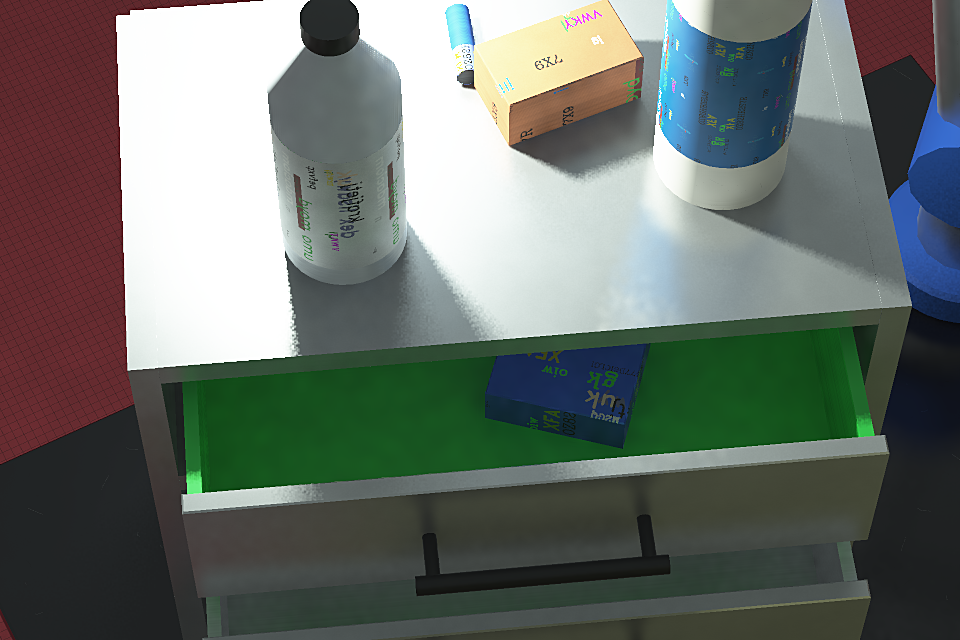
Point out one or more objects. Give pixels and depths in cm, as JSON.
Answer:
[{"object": "box", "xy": [569, 391], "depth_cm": 155.1}, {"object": "battery", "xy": [461, 42], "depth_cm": 156.1}]

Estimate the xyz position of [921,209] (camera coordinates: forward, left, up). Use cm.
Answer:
(204.6, -33.7, 8.4)

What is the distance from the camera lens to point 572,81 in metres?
1.515

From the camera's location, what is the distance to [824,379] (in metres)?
1.571

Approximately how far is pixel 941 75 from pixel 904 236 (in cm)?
20.4

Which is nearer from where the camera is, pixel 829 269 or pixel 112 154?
pixel 829 269

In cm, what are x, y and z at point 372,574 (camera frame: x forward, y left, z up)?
(150.8, 6.0, -14.3)

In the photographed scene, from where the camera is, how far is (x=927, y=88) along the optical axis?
218.3 cm

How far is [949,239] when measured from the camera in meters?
2.018

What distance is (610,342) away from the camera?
58.29 inches

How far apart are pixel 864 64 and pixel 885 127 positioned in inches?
40.28

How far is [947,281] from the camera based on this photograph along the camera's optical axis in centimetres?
203.9

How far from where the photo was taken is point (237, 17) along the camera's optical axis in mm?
1590

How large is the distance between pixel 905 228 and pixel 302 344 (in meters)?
0.740

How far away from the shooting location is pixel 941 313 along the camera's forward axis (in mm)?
2049

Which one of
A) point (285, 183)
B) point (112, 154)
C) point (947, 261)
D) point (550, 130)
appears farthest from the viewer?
point (112, 154)

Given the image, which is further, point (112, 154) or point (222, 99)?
point (112, 154)

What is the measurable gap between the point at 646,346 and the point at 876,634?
44.4 centimetres
